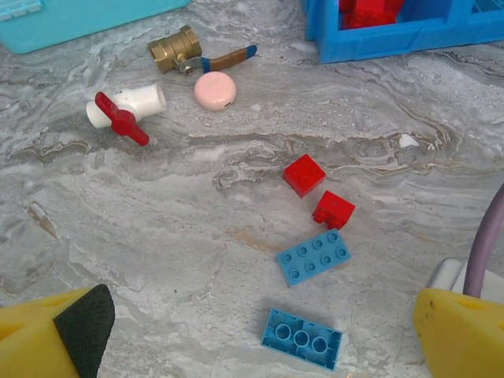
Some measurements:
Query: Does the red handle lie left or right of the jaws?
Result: left
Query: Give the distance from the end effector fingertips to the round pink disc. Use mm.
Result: 309
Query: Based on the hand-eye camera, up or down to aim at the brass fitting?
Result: up
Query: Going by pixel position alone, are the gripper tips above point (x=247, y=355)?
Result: yes
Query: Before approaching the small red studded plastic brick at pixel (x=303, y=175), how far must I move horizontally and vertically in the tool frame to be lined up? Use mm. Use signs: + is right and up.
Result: 45, -52
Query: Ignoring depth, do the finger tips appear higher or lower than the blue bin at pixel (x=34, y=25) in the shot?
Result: lower
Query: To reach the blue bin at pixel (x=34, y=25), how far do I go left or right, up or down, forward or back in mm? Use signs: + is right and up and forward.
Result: -272, 91, 346
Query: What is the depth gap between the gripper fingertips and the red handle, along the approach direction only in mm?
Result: 243
